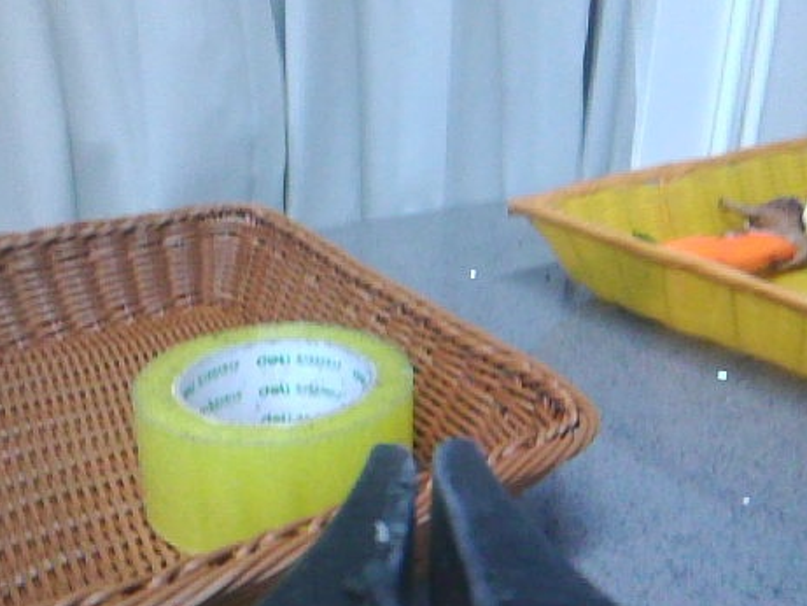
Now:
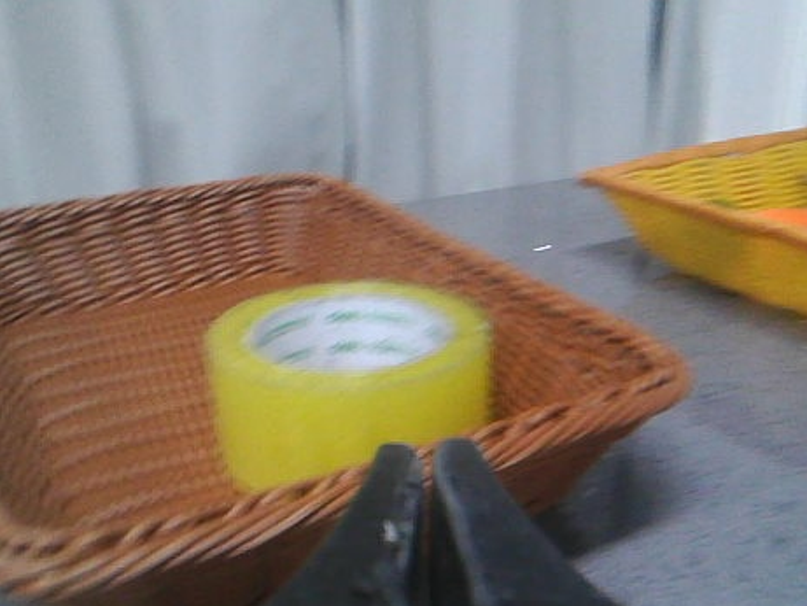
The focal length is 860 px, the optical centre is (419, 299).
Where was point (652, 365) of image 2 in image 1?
[562, 410]
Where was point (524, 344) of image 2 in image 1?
[446, 388]
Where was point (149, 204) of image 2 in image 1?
[79, 237]
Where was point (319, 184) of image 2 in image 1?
[251, 215]
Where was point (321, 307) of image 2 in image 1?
[250, 350]
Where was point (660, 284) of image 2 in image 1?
[584, 310]
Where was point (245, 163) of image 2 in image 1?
[179, 187]
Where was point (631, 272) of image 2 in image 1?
[556, 299]
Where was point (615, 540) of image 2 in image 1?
hidden
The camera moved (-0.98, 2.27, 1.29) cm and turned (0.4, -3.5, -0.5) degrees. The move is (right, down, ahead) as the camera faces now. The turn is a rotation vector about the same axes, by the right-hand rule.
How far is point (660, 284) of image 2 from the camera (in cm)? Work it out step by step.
Same point in image 1: (584, 310)
Lens distortion: small
With the camera's turn undone = (584, 310) rotated by (-0.4, 3.5, 0.5) degrees = (639, 318)
Parallax in y = 318 − 284 = 34 px
Pixels from centre = 318 − 299 = 19 px
Depth = (focal length × move down − pixels from centre × move ahead) / parallax = (860 × 2.27 − 19 × 1.29) / 34 = (1952.2 − 24.51) / 34 = 1927.69 / 34 = 56.7 cm
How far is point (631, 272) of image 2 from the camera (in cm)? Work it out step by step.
Same point in image 1: (556, 299)
Lens distortion: small
With the camera's turn undone = (556, 299) rotated by (-0.4, 3.5, 0.5) degrees = (610, 306)
Parallax in y = 306 − 272 = 34 px
Pixels from centre = 306 − 299 = 7 px
Depth = (focal length × move down − pixels from centre × move ahead) / parallax = (860 × 2.27 − 7 × 1.29) / 34 = (1952.2 − 9.03) / 34 = 1943.17 / 34 = 57.2 cm
